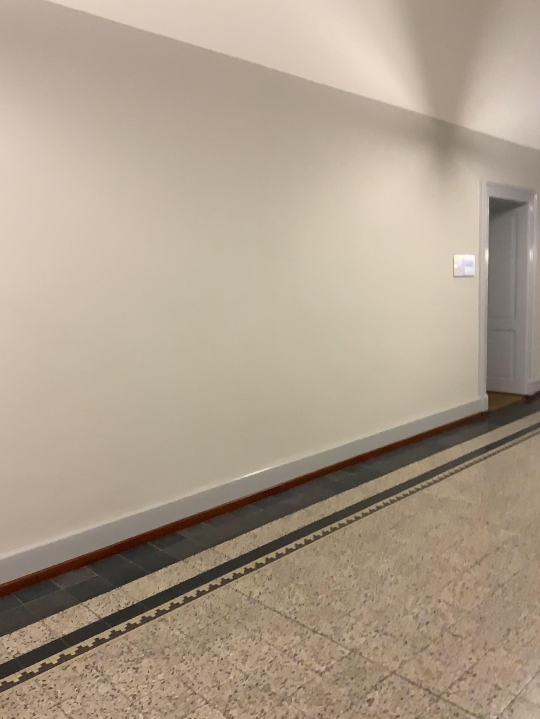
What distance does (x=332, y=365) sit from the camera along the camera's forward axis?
15.7ft

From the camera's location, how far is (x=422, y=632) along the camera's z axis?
8.53 feet

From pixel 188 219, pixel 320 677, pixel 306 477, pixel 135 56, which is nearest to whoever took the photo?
pixel 320 677

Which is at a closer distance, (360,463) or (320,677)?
(320,677)

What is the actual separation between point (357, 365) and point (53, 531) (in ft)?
8.91

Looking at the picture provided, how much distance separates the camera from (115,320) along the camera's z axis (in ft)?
11.3

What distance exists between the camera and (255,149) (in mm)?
4129

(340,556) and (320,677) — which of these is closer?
(320,677)

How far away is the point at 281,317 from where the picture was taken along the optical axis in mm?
4387

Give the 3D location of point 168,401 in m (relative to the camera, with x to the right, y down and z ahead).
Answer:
(-0.63, 0.31, 3.73)

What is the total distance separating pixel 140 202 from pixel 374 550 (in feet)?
7.96

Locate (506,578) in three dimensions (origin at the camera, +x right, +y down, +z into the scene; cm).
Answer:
(120, 115, 302)

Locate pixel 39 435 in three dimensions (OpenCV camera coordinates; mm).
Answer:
(-1210, 442, 3146)

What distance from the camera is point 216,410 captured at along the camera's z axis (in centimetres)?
402

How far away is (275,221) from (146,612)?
2.70m

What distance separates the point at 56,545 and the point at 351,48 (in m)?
4.15

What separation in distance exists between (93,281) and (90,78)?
1091mm

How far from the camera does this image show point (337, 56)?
4621 millimetres

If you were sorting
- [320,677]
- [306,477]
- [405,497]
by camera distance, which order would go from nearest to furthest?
[320,677] < [405,497] < [306,477]

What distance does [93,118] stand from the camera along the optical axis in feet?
10.7

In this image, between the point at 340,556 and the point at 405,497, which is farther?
the point at 405,497

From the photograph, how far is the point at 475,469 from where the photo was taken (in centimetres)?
470

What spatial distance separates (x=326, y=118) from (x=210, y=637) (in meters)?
3.71
